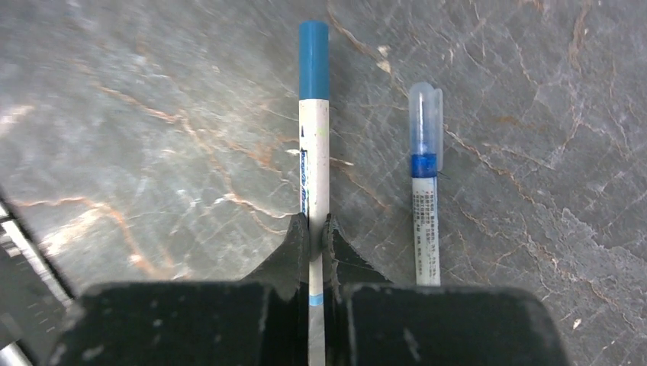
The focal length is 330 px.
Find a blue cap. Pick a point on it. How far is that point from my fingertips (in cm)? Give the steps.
Where the fingertips would meet: pixel (318, 221), depth ≈ 15.0 cm
Blue cap: pixel (313, 30), depth ≈ 13.0 cm
Forward = object depth − fingertip depth = 13.0 − 15.0 = -2.0 cm
Right of the fingertips ≈ -0.2 cm
Down from the fingertips ≈ -7.8 cm
Total distance = √(forward² + right² + down²) = √((-2.0)² + (-0.2)² + (-7.8)²) = 8.1 cm
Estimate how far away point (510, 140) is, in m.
0.157
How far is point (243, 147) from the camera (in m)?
0.167
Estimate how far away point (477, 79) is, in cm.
15.4
